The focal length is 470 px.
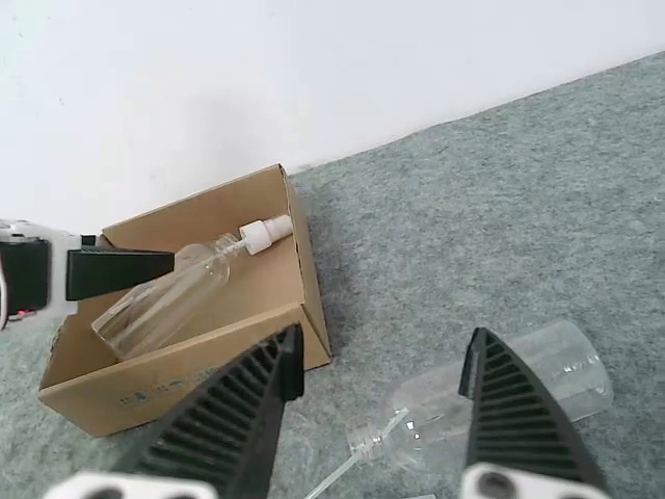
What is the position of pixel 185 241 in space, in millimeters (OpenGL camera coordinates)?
(-135, 8, -404)

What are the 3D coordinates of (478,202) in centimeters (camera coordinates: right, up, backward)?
(10.4, 3.7, -35.6)

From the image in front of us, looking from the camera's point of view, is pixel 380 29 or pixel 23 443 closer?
pixel 23 443

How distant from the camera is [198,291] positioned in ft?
1.243

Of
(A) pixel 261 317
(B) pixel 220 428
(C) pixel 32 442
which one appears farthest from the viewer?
(C) pixel 32 442

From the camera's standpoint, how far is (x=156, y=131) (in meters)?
0.478

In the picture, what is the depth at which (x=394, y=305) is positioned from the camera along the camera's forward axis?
31.2 cm

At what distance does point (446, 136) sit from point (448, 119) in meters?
0.075

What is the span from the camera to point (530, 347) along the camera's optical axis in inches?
9.23

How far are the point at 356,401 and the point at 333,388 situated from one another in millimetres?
18

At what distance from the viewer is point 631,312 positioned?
252 mm

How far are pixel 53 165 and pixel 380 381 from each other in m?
0.418

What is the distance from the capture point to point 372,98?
0.476 metres

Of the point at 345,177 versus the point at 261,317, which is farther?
the point at 345,177

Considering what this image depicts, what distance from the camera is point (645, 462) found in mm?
194

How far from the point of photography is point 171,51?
432 mm

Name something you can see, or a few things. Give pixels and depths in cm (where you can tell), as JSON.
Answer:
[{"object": "box", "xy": [176, 375], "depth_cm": 27.1}, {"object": "capless clear bottle", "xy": [436, 409]}]

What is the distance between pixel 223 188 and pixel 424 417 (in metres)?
0.244
